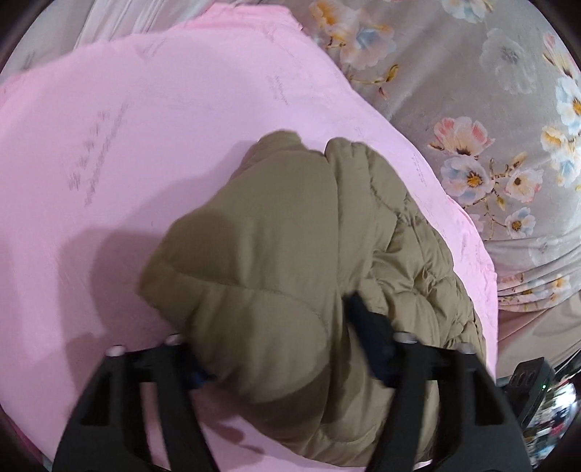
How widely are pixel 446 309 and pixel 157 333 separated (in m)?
0.256

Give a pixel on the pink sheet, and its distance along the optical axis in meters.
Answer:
[109,145], 0.115 meters

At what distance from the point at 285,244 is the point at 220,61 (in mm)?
329

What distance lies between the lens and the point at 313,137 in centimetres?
29.3

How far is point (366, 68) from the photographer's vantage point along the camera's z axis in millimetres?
505

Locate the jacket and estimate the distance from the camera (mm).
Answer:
[291, 261], 92 mm

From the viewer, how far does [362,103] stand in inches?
21.39

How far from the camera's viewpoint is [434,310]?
0.595 feet

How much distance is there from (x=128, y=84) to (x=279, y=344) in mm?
268

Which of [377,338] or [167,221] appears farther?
[167,221]

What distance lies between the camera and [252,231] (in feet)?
0.288

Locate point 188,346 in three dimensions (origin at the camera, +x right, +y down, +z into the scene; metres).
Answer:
(-0.041, 0.044, 0.075)

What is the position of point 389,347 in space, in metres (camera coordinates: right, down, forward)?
(0.036, 0.041, 0.070)

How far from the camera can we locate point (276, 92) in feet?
0.977

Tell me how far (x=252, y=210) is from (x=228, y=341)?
5.4cm

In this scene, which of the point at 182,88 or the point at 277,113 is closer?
the point at 182,88

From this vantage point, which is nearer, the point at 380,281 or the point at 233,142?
the point at 380,281

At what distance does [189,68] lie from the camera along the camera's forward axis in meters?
0.209

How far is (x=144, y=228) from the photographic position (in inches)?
4.66
